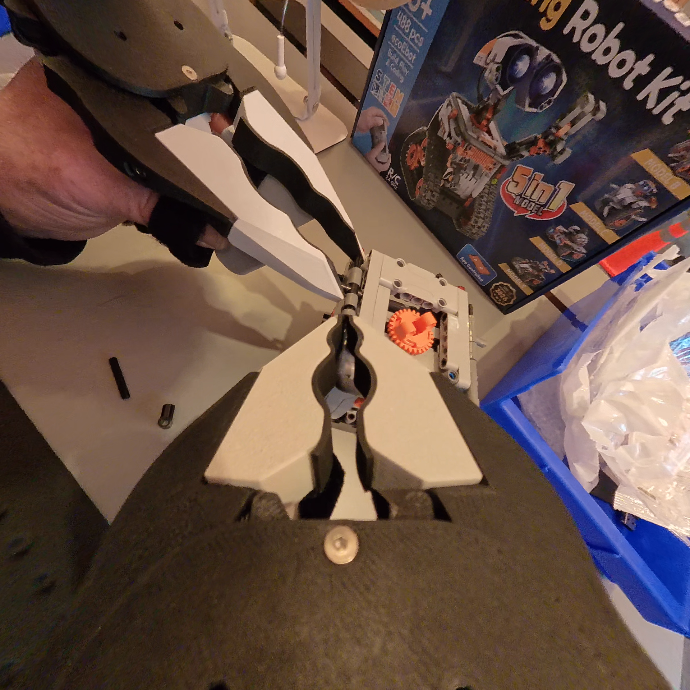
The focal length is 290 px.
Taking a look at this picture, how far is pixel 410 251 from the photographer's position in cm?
35.3

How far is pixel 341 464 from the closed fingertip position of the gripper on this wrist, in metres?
0.132

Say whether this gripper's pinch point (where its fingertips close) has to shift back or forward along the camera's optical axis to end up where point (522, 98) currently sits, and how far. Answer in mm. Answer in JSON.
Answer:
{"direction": "forward", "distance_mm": 95}

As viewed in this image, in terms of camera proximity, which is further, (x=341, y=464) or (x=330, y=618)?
(x=341, y=464)

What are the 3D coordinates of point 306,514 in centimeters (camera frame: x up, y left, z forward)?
(-12.1, 2.7, 20.6)

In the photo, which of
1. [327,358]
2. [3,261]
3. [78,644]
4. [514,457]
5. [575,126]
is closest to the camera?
[78,644]

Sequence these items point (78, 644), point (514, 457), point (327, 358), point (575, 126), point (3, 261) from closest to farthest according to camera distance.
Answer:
1. point (78, 644)
2. point (514, 457)
3. point (327, 358)
4. point (3, 261)
5. point (575, 126)

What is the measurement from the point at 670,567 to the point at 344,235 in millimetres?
374

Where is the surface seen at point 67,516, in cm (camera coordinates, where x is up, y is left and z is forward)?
(-9.3, 15.1, 15.7)

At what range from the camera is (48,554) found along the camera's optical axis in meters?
0.147

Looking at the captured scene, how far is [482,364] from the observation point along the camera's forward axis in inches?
12.50

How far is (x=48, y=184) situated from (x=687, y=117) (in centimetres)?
37.1

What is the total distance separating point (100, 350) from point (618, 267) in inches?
123.75

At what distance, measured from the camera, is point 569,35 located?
212 mm

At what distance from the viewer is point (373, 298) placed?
0.166 m

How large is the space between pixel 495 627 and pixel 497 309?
14.66 inches

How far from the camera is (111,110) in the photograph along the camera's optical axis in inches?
4.11

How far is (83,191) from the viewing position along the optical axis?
129 mm

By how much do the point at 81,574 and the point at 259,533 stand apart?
0.176 meters

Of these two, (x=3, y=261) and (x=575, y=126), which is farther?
(x=575, y=126)

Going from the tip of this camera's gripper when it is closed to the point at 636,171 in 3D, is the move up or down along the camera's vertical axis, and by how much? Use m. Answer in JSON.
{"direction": "up", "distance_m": 0.117}

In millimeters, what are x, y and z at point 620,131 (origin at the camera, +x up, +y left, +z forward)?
(159, -206, 216)

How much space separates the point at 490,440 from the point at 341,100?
1.760ft

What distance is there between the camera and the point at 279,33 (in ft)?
1.496

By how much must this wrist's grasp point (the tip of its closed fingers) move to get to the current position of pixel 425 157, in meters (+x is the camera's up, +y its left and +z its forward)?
(0.203, -0.093, 0.184)

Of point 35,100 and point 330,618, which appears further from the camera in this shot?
point 35,100

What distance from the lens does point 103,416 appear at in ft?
0.629
